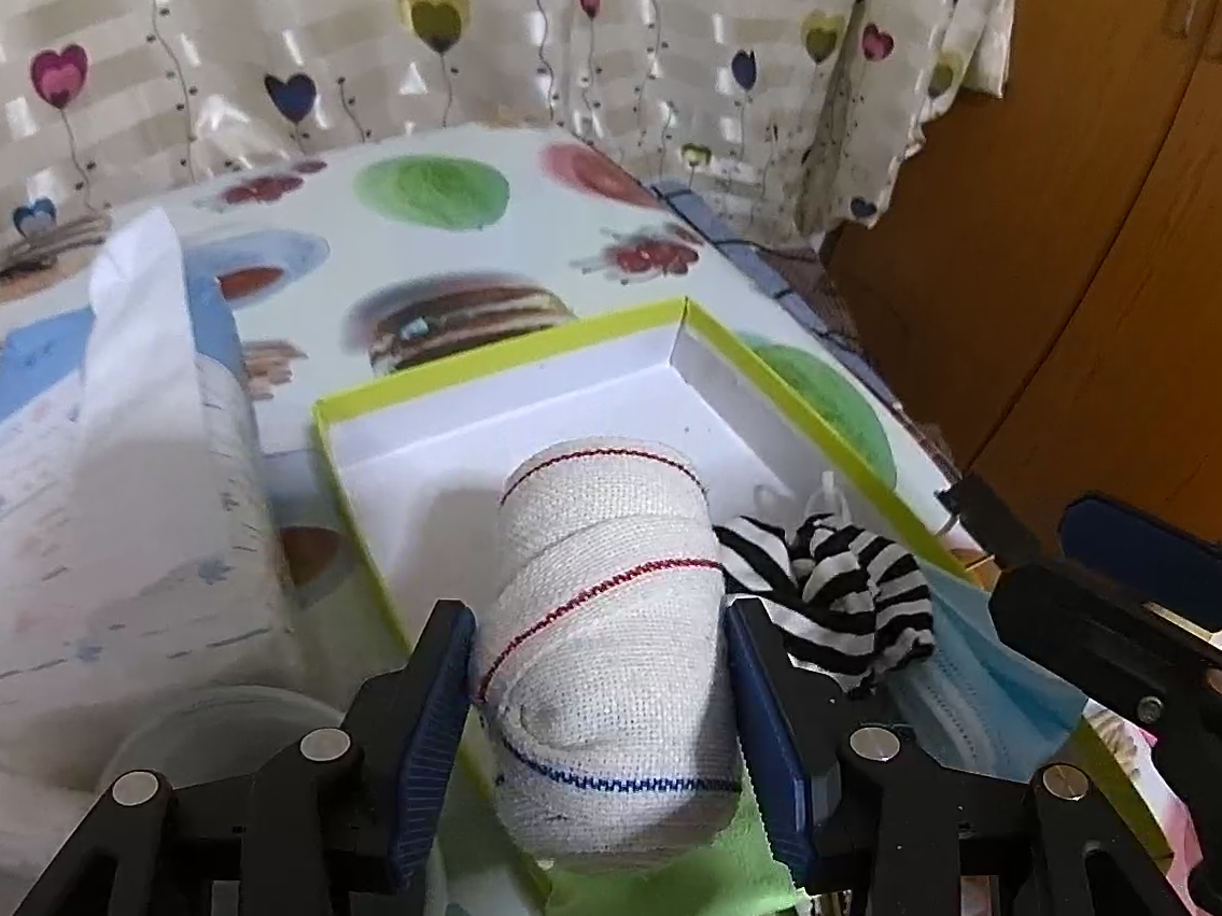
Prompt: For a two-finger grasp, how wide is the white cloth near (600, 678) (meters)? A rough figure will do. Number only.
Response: 0.04

